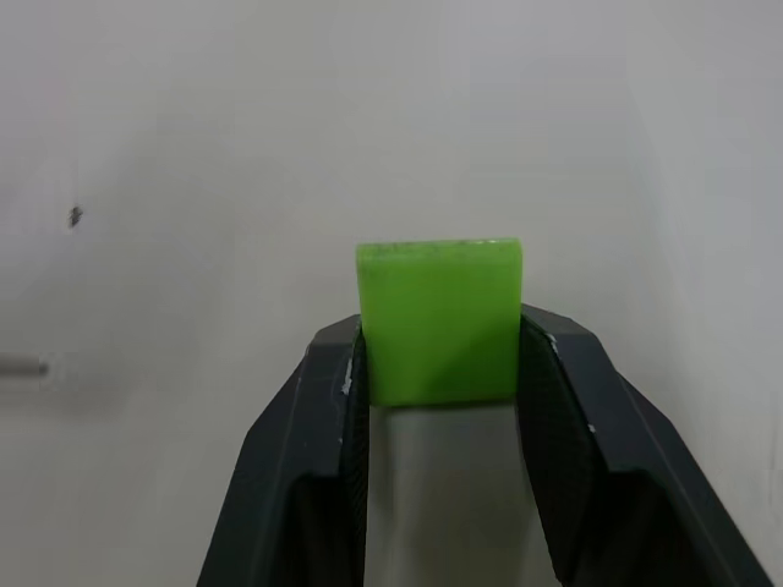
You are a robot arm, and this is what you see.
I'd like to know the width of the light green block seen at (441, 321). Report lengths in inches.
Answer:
I'd say 1.1 inches.
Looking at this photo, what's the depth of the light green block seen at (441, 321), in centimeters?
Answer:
It's 8.6 centimeters away.
